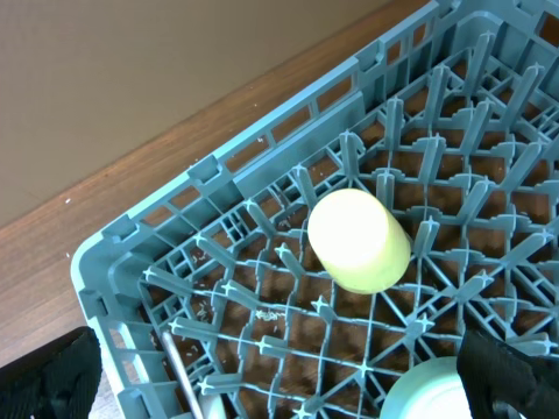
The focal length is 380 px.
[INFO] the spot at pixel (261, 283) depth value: 38.2 centimeters
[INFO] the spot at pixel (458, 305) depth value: 33.2 centimeters
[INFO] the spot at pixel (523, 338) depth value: 30.4 centimeters
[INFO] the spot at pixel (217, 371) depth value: 35.4 centimeters
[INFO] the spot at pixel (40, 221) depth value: 50.1 centimeters
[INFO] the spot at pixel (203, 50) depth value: 43.6 centimeters
